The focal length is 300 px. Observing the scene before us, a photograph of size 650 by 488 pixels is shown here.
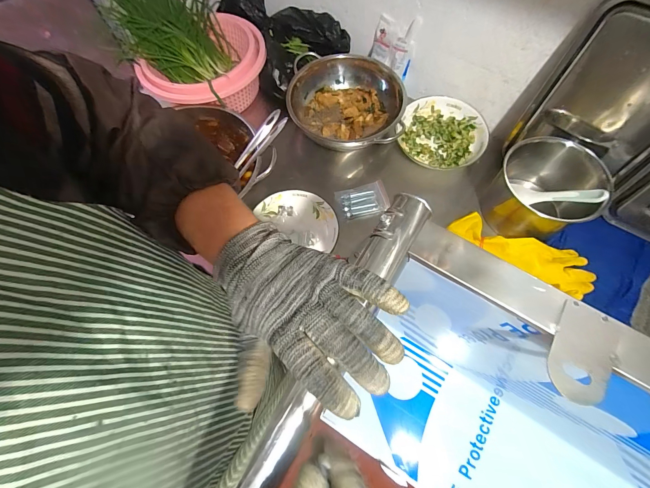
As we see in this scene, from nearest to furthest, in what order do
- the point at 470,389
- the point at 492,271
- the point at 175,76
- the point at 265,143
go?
the point at 492,271 → the point at 470,389 → the point at 265,143 → the point at 175,76

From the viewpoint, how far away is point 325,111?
2.417 ft

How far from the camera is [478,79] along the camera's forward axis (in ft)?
2.149

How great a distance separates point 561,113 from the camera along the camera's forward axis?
2.202 feet

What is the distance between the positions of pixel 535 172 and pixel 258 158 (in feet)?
1.842

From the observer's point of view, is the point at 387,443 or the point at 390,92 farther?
the point at 390,92

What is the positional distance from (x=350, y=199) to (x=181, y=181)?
16.56 inches

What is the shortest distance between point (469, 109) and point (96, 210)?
2.476 ft

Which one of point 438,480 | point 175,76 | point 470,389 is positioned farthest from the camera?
point 175,76

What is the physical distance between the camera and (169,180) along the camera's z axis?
25.8cm

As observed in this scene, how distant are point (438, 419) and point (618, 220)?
1.760 feet

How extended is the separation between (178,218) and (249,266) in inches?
3.71

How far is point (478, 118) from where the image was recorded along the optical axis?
2.262ft

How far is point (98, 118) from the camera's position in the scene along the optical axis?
9.93 inches

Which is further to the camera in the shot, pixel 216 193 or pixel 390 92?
pixel 390 92

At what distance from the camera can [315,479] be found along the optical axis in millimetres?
157

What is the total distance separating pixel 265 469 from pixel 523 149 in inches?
27.15

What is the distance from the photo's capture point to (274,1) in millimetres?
844

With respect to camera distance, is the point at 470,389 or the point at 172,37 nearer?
the point at 470,389

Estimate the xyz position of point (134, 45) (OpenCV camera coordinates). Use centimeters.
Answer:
(-43.0, -44.8, 67.7)

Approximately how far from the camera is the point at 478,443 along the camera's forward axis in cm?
43.8

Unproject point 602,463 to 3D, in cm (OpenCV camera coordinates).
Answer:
(39.5, 31.3, 42.7)

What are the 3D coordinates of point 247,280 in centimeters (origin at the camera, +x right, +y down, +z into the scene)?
(-6.1, 2.9, 23.7)
